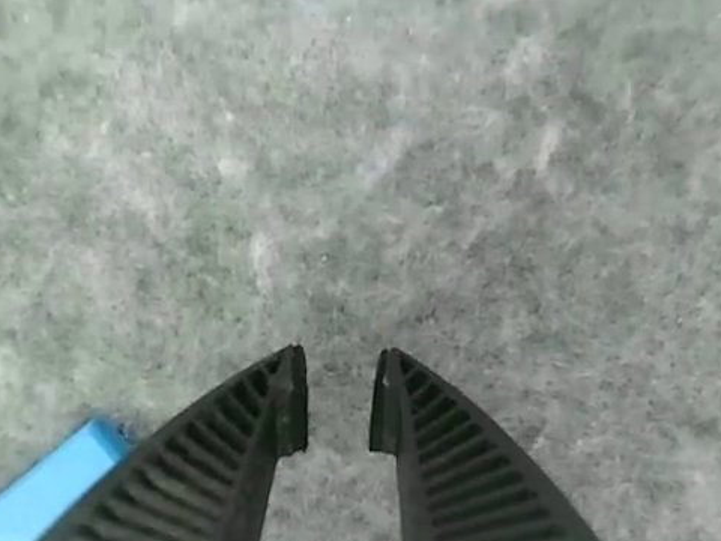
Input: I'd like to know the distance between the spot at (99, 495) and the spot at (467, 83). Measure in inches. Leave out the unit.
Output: 3.8
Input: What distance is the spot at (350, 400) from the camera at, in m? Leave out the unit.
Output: 0.137
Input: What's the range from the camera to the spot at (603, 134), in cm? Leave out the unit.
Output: 13.6
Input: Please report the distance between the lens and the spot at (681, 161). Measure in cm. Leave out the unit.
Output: 13.8
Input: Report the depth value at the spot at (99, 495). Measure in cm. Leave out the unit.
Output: 8.8
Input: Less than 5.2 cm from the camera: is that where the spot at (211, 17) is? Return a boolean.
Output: False
